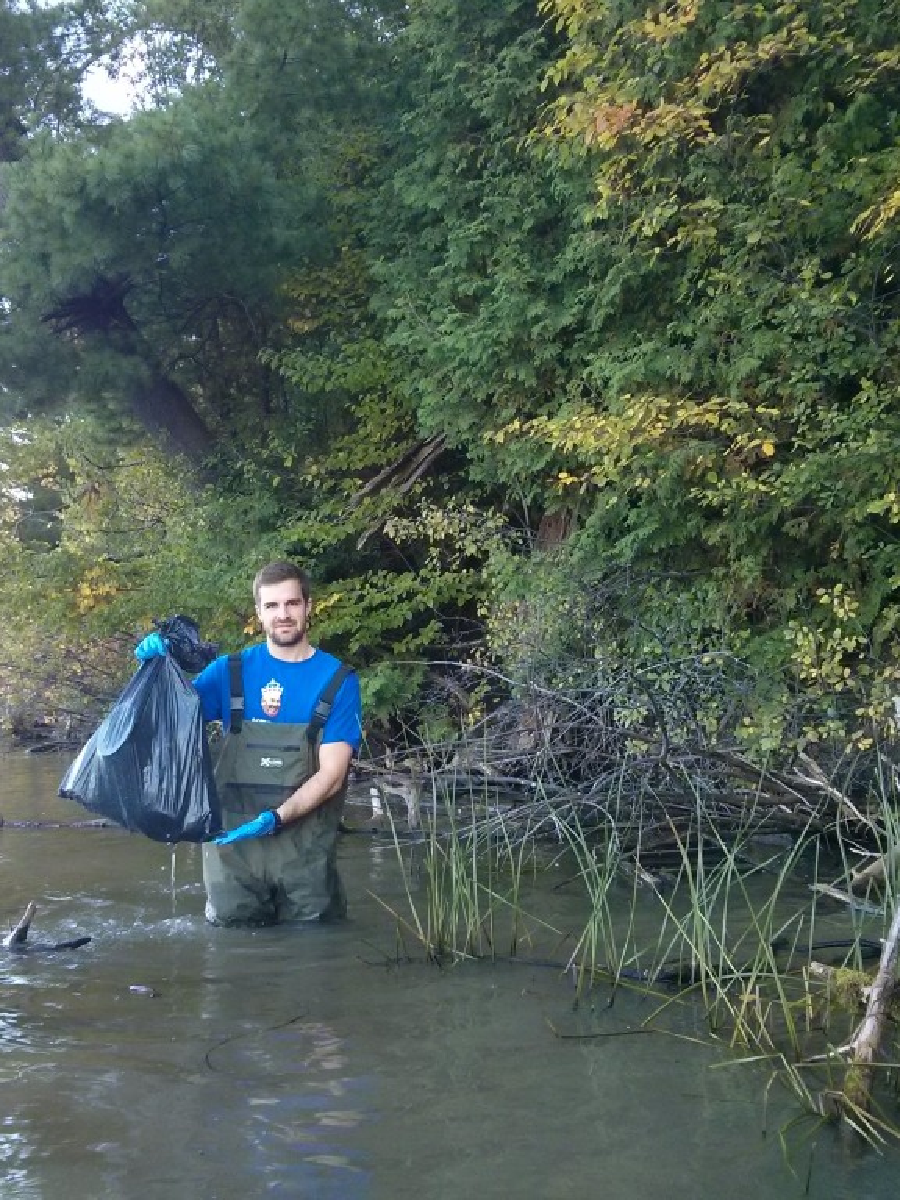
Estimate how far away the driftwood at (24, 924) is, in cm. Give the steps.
Edges: (2, 939), (92, 939)
True size ≈ 39.4 cm
Apparent size = 92 - 2 = 90 px
Focal length ≈ 1260 px
Distance from the camera = focal length · true size / apparent size = 1260 · 39.4 / 90 = 551.6 cm
